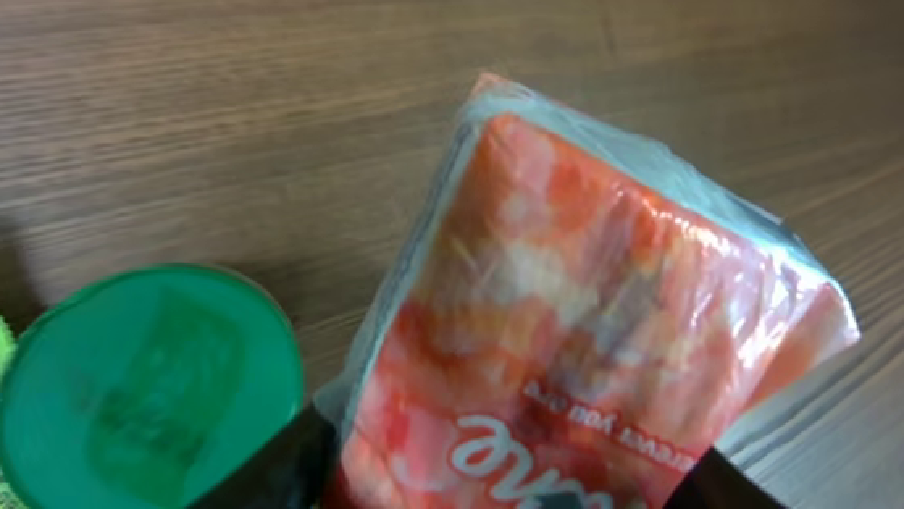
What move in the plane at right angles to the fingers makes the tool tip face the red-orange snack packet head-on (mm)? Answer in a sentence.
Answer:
Move 14 mm to the right and 36 mm up to align with the red-orange snack packet.
